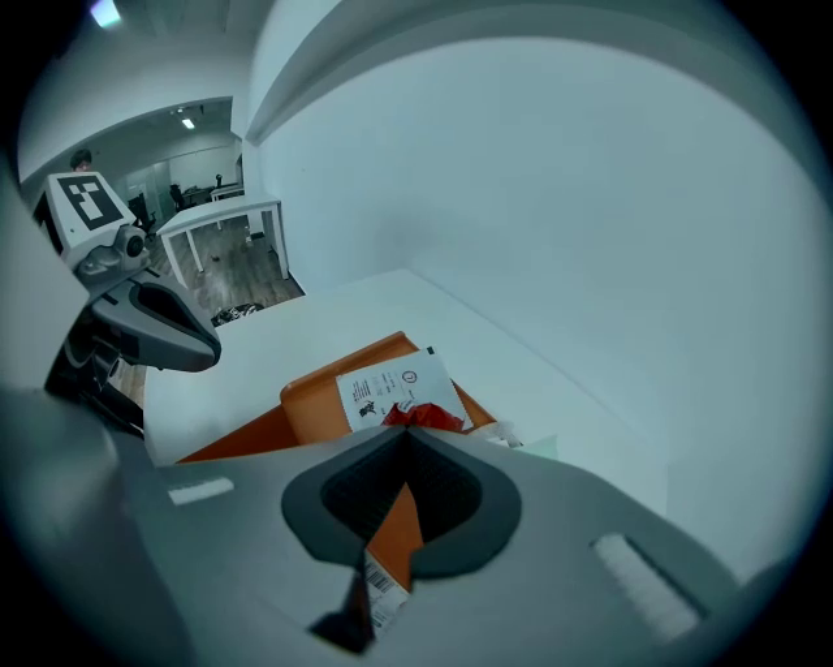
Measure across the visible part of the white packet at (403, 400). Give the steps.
Physical span ≈ 9.4 cm
Opposite edges: (347, 419), (453, 385)
Span in the image = sqrt((453 - 347)^2 + (419 - 385)^2) = 111 px
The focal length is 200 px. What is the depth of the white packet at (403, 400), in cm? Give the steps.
Depth = focal length * physical span / span in the image = 200 * 9.4 / 111 = 16.9 cm
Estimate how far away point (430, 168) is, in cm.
37.1
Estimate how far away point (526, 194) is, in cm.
26.8
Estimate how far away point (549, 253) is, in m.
0.281
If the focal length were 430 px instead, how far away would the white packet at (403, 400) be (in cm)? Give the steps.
Depth = focal length * physical span / span in the image = 430 * 9.4 / 111 = 36.4 cm
